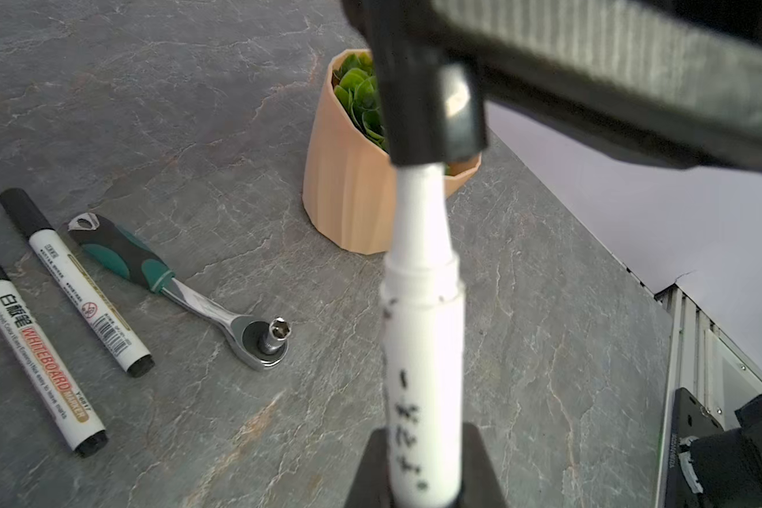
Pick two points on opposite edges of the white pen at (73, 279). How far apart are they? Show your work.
Actual size ≈ 14.1 cm
Edge pixels: (4, 190), (145, 372)
Size in the image = √((145 − 4)² + (372 − 190)²) = 230 px
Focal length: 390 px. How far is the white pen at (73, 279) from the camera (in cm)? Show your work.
Distance = focal length × actual size / size in the image = 390 × 14.1 / 230 = 23.9 cm
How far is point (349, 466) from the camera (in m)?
0.257
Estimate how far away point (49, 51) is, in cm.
32.1
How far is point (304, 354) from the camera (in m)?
0.284
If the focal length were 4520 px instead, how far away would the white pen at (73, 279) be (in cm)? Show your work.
Distance = focal length × actual size / size in the image = 4520 × 14.1 / 230 = 277.1 cm
